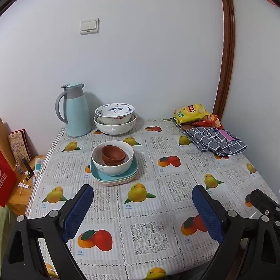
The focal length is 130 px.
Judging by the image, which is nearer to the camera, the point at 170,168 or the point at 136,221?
the point at 136,221

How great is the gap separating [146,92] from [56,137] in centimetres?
51.7

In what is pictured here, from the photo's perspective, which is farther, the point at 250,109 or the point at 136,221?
the point at 250,109

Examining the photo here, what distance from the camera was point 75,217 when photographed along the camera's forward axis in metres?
0.07

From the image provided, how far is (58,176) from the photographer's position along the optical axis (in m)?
0.37

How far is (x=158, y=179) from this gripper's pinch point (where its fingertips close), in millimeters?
275

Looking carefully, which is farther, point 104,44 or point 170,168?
point 104,44

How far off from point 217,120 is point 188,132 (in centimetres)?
22.1

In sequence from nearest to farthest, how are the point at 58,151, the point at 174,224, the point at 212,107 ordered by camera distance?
the point at 174,224, the point at 58,151, the point at 212,107

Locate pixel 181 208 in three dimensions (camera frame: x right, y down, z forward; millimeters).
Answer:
(108, 178, 302)

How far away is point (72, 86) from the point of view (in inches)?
18.04

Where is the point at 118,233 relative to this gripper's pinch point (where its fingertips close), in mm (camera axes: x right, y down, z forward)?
(-53, 165, 114)

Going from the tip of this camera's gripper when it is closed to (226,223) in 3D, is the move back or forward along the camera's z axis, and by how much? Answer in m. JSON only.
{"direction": "back", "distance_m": 0.069}

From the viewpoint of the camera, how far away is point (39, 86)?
519 mm

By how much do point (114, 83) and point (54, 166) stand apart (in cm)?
47.6

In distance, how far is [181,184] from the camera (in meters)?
0.37

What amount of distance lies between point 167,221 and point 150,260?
4.22 inches

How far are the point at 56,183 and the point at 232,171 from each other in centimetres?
62.9

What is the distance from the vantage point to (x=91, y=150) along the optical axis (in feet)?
1.60

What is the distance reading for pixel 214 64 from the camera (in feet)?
2.12

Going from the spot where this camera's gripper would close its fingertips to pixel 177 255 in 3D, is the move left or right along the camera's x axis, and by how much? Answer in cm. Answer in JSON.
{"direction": "right", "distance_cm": 7.8}

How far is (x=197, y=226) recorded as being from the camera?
0.26 meters

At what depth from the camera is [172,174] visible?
1.329ft

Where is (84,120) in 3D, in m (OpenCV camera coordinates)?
(-0.251, -0.092, 0.565)

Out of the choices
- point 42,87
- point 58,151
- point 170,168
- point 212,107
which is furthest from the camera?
point 212,107

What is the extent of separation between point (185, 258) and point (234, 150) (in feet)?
1.66

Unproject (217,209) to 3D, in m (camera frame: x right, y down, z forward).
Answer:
(0.054, 0.047, 0.071)
